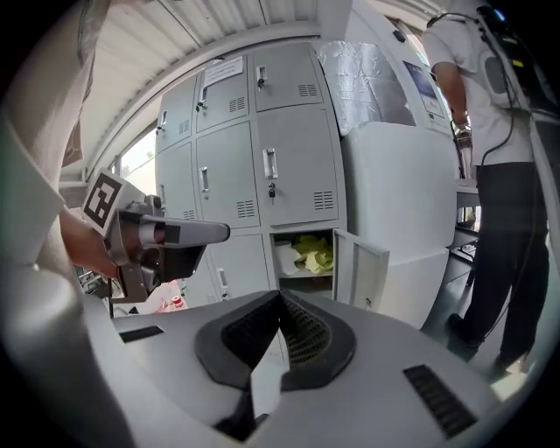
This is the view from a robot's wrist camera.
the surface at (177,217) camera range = 55.7 cm
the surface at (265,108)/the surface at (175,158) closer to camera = the surface at (265,108)
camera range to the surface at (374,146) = 34.8 cm
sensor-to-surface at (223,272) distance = 56.7 cm
